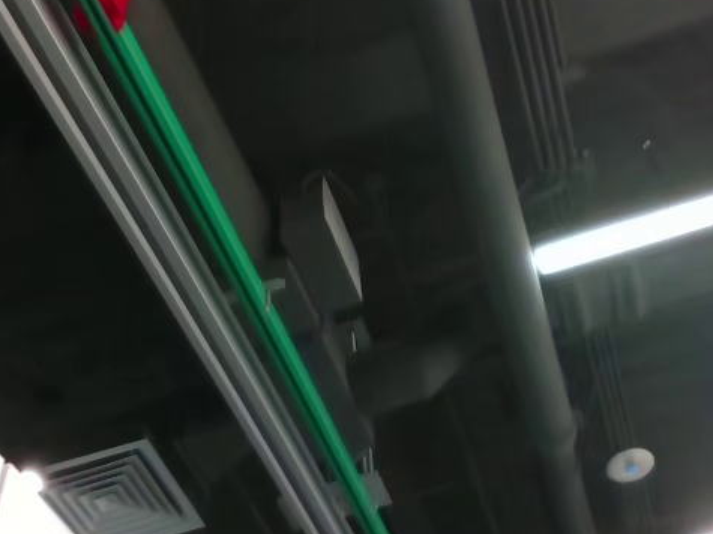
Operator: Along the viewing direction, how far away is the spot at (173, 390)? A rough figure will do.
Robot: Estimated at 306 cm.
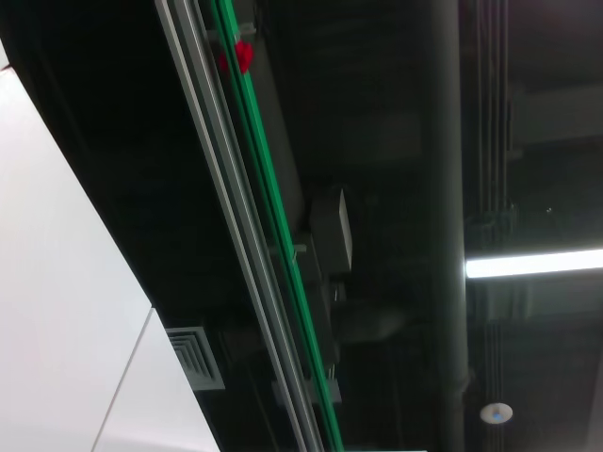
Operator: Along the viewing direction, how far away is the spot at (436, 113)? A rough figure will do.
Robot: Estimated at 218 cm.
